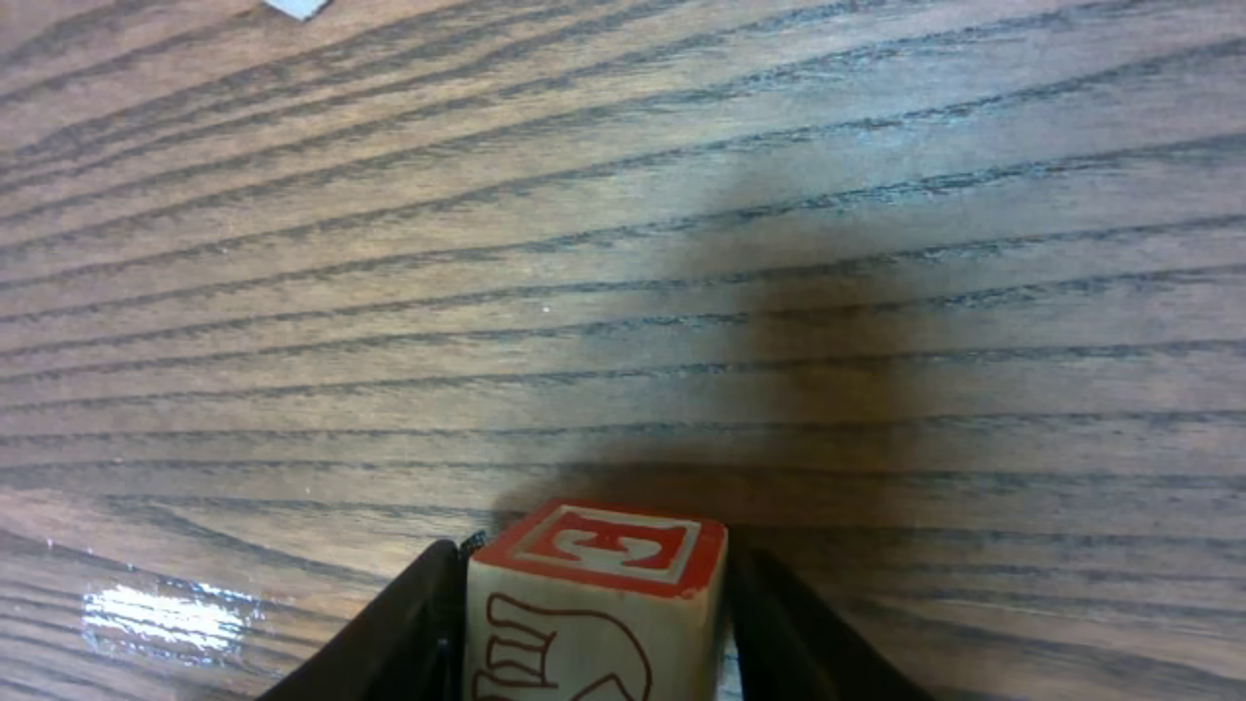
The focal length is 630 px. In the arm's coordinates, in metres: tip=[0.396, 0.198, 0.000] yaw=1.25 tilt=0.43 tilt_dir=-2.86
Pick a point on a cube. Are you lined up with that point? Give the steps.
Cube: pixel (594, 583)
Spot straight below the gripper: (616, 580)
Offset right in the image ≈ 0.002 m
Offset up in the image ≈ 0.009 m
Image right, in the arm's axes = (cos(yaw), sin(yaw)) = (cos(1.25), sin(1.25)) = (0.315, 0.949)
Image up, in the arm's axes = (-sin(yaw), cos(yaw)) = (-0.949, 0.315)
Move = offset right · image right + offset up · image up = 0.002 · (0.315, 0.949) + 0.009 · (-0.949, 0.315) = (-0.008, 0.005) m
New position = tip + move = (0.396, 0.198) + (-0.008, 0.005) = (0.388, 0.203) m
Length of the move = √((-0.008)² + 0.005²) = 0.009 m
Lined up (within 0.02 m)? 0.009 < 0.02, so yes
